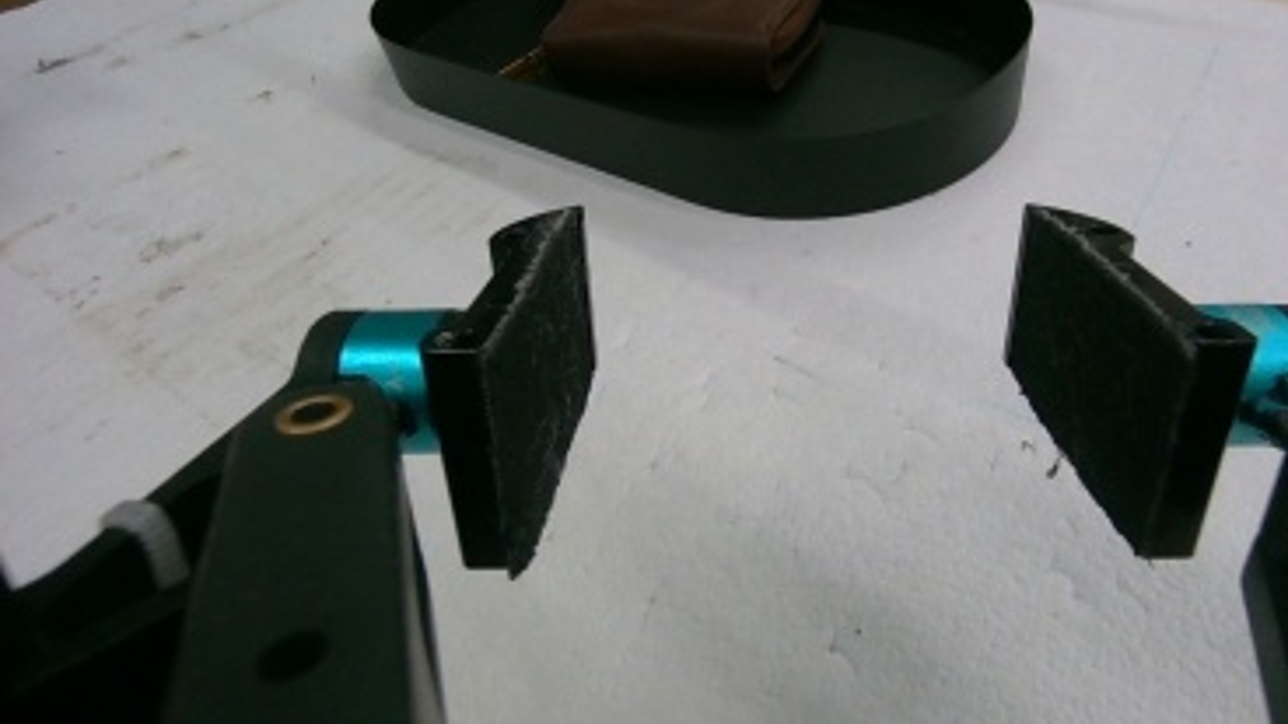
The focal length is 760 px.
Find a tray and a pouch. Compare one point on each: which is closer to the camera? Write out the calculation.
Tray: pixel (883, 155), depth ≈ 22.5 cm
Pouch: pixel (694, 19), depth ≈ 28.8 cm
Depths: 22.5 < 28.8
Answer: tray
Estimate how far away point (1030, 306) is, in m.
0.11
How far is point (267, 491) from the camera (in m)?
0.06
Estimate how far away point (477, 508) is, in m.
0.08
